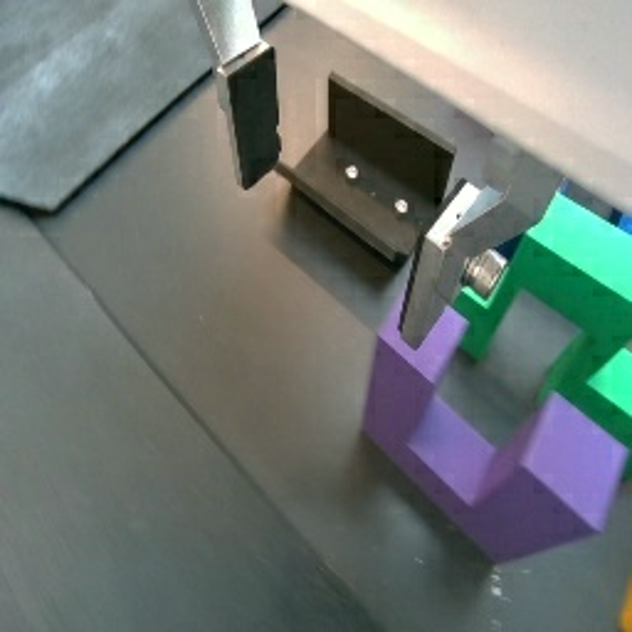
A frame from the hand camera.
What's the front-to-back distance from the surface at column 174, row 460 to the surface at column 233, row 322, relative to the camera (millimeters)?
Roughly 71mm.

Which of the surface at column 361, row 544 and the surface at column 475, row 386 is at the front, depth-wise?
The surface at column 361, row 544.

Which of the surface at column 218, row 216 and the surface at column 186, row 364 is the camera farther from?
The surface at column 218, row 216.

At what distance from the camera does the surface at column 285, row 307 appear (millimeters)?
Roughly 301mm.

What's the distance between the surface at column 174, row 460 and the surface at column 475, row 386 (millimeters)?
Roughly 202mm.

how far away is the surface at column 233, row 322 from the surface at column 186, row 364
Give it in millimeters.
Roughly 42mm.

